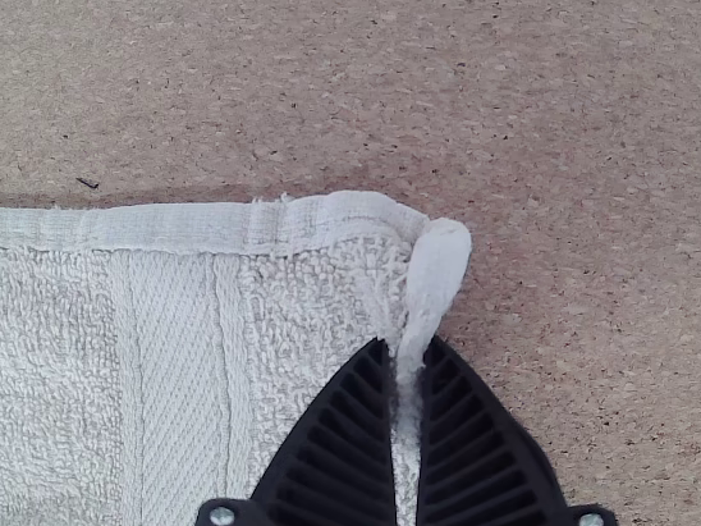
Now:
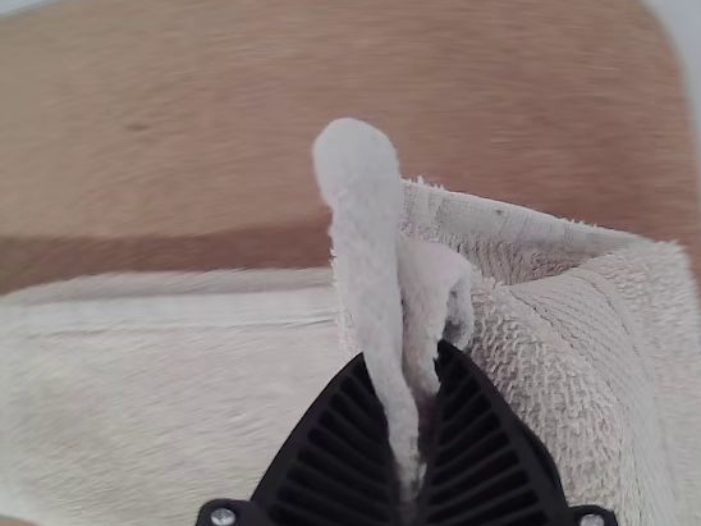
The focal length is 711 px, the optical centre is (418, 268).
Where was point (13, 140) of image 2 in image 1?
out of view
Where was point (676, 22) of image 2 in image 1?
out of view
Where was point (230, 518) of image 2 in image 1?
on the gripper
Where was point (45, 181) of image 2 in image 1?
out of view
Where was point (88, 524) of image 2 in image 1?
out of view
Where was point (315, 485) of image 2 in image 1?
on the gripper
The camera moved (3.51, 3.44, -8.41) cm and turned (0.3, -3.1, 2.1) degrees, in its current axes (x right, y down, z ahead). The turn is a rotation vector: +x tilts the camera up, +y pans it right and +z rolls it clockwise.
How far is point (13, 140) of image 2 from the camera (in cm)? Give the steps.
In image 1: out of view, so can't triangulate
Estimated depth ≈ 22.1 cm
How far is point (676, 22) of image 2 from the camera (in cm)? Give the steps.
In image 1: out of view, so can't triangulate
Estimated depth ≈ 20.8 cm
